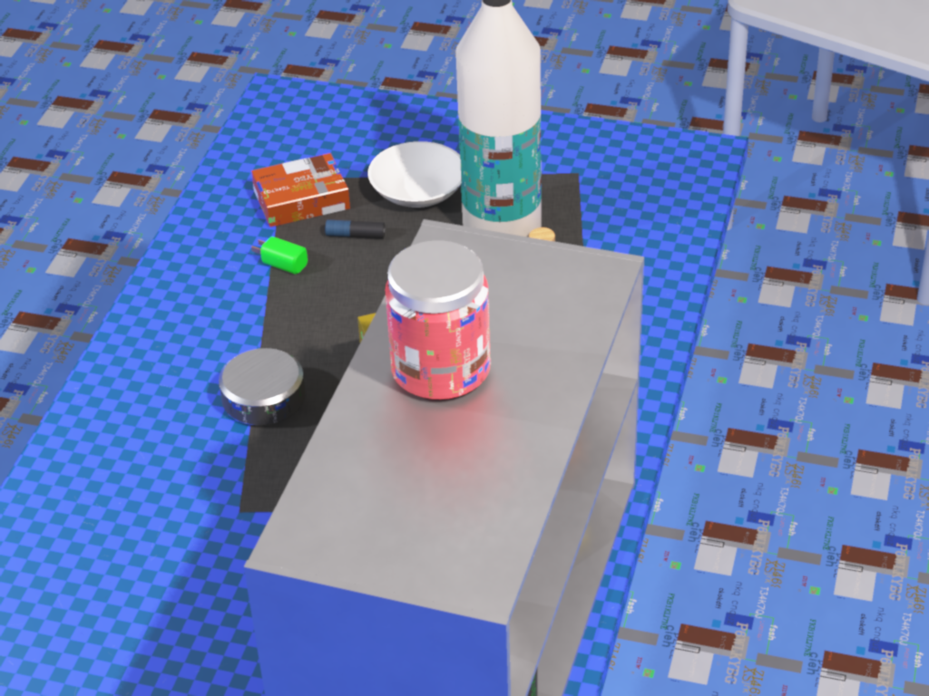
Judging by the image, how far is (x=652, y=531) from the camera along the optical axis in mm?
2836

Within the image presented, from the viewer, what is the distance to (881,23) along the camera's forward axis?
299.5 cm

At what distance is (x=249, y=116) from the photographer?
2.313 m

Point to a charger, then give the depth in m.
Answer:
(282, 255), 2.076 m

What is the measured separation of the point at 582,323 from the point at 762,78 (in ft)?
7.280

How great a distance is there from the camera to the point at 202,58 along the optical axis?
3807 millimetres

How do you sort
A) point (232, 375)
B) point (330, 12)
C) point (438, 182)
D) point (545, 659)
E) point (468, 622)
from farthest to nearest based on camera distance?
point (330, 12), point (438, 182), point (232, 375), point (545, 659), point (468, 622)

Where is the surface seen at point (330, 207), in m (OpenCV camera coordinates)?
(-0.152, -0.159, 2.162)

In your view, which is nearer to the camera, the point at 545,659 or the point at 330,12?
the point at 545,659

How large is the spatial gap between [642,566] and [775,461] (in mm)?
301

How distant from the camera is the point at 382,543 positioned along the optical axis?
1.414 meters

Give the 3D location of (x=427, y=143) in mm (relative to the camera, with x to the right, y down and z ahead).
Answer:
(-43, -237, 2209)

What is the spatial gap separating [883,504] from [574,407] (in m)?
1.464

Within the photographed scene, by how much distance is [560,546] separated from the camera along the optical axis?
1590mm

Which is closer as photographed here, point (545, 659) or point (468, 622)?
point (468, 622)

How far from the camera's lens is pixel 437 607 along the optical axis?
136.6 cm

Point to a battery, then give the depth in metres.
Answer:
(355,228), 2.121 metres

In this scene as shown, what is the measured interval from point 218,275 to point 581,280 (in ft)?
1.951

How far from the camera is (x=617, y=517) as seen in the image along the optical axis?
179.9 centimetres
